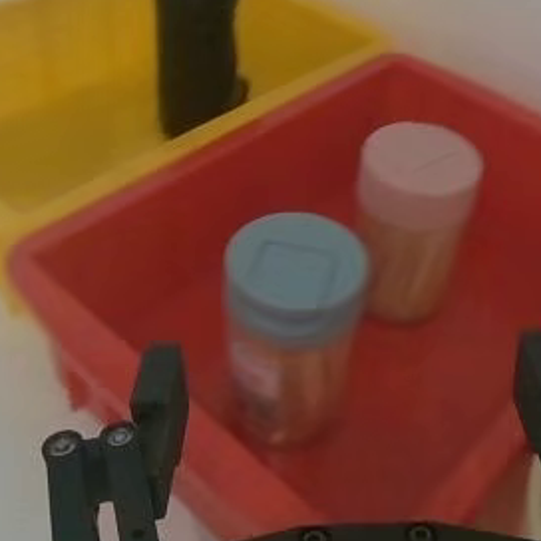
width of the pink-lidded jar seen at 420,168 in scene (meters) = 0.043
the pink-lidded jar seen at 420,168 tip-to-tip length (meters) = 0.088
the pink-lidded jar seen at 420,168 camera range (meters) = 0.317
